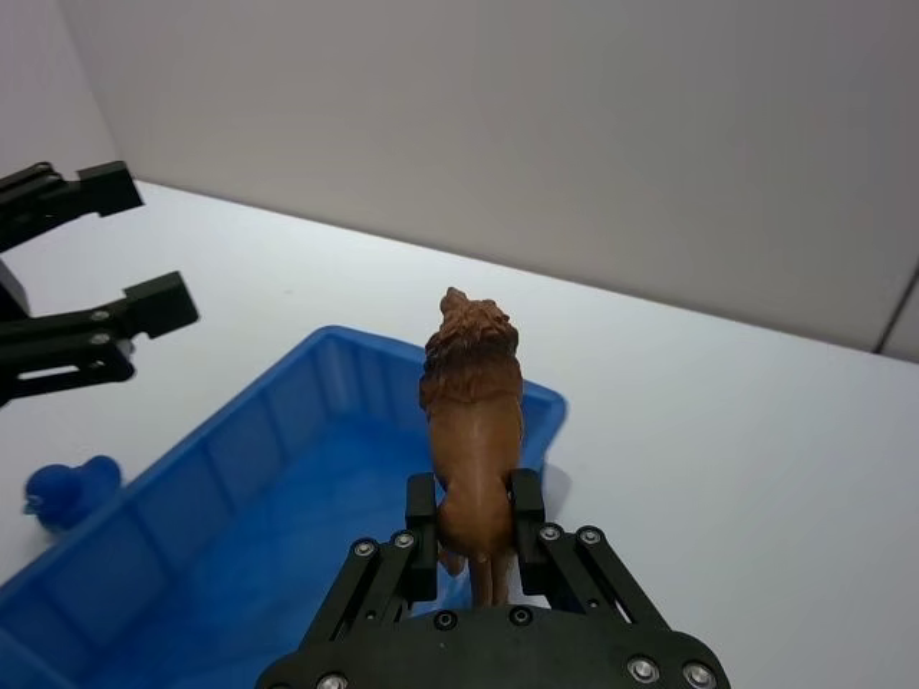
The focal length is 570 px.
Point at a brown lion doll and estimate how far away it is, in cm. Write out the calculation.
Position in the image: (470, 381)
Endpoints: (431, 446), (520, 446)
Apparent size = 520 − 431 = 89 px
Real size ≈ 2.7 cm
Distance from the camera = focal length × real size / apparent size = 570 × 2.7 / 89 = 17.3 cm
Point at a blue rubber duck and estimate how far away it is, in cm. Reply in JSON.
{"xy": [62, 494], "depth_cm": 32.6}
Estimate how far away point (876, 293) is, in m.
0.42
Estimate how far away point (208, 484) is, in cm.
31.5
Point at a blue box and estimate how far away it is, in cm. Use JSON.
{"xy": [196, 580], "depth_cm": 30.8}
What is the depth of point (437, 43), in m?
0.48
